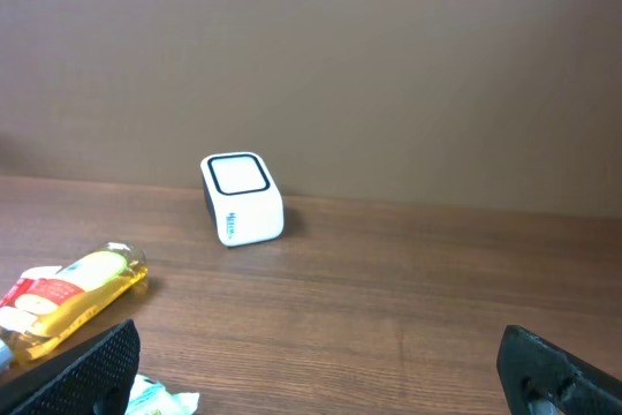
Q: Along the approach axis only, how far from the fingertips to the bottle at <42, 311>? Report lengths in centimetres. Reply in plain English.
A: The approach depth from the fingertips to the bottle at <42, 311> is about 16.8 cm.
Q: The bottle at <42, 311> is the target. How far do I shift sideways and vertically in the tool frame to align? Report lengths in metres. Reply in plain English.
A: In the gripper frame, pointing the fingers straight at the bottle at <42, 311> calls for a shift of 0.229 m to the left and 0.134 m down.
